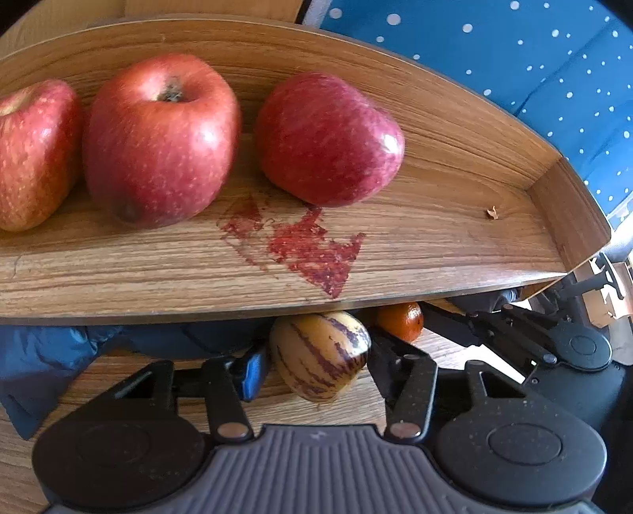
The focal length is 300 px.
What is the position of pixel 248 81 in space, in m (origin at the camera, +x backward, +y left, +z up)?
(-0.117, 0.034, 0.094)

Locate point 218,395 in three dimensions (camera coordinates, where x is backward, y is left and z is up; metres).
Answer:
(-0.076, 0.029, -0.035)

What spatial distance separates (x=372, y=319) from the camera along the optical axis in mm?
188

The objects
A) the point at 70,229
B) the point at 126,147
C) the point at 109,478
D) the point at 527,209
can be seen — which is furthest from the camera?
the point at 527,209

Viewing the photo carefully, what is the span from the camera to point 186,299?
101 millimetres

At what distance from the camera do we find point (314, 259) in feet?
0.42

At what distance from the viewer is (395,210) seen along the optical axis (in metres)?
0.16

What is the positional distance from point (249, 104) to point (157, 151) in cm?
7.5

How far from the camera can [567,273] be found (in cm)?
22.1

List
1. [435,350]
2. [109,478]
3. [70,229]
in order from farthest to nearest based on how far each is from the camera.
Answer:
[435,350], [70,229], [109,478]

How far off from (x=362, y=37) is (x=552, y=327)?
0.654 ft

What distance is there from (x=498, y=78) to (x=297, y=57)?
0.473 ft

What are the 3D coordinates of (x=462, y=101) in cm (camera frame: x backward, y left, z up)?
(-15.0, -9.3, 11.3)

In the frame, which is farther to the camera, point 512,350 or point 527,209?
point 527,209

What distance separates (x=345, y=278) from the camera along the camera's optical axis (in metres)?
0.13

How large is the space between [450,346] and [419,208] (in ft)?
0.38

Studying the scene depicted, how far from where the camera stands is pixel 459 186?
0.650 ft

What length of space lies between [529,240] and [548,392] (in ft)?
0.53

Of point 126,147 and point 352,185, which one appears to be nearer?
point 126,147

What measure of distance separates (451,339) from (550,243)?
6.90 inches

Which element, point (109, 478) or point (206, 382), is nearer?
point (109, 478)

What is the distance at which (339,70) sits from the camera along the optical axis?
0.12 meters

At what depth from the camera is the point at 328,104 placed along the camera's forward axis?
0.313 ft
